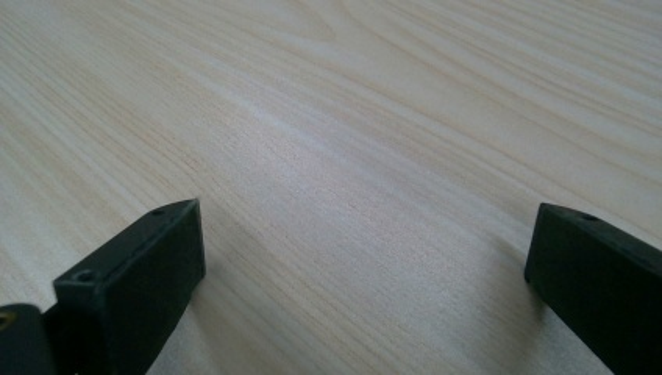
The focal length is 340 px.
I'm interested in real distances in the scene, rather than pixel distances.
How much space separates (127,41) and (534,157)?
0.168 meters

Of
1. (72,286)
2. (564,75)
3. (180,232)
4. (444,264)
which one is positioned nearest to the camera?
(72,286)

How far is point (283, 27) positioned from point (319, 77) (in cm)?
3.4

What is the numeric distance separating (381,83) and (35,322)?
12.1 cm

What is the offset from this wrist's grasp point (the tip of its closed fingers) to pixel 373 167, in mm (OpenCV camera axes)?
(6, -13, 3)

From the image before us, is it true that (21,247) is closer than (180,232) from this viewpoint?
No

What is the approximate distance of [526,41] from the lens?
143 millimetres

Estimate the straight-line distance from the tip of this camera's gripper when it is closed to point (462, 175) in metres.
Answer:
0.037

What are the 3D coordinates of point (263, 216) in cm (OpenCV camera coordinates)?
(-2.1, 0.9, 10.7)

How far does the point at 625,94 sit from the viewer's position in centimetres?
12.9

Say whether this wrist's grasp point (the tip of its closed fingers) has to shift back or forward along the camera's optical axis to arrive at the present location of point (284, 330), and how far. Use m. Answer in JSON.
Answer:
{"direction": "back", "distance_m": 0.020}

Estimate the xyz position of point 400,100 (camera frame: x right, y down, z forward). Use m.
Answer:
(0.026, -0.033, 0.128)

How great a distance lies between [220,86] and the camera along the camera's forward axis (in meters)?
0.132

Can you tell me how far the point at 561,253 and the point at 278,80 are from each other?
10.8cm

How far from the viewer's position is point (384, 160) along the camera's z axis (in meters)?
0.116

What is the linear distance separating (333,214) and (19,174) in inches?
4.22

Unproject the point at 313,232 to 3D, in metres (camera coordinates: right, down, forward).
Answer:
(-0.005, 0.014, 0.105)

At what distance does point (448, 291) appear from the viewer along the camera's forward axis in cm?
9.6

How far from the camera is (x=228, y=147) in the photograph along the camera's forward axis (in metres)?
0.119

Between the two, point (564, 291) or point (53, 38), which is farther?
point (53, 38)

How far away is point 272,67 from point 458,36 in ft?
0.263

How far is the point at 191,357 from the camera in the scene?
89mm

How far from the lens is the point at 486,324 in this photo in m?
0.092

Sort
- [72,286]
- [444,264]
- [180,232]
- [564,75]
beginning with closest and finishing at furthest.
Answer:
[72,286] < [180,232] < [444,264] < [564,75]

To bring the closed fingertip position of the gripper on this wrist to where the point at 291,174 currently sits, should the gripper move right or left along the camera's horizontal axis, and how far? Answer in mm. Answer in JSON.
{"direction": "left", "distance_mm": 22}

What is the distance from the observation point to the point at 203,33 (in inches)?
5.73

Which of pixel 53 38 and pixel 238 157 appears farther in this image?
pixel 53 38
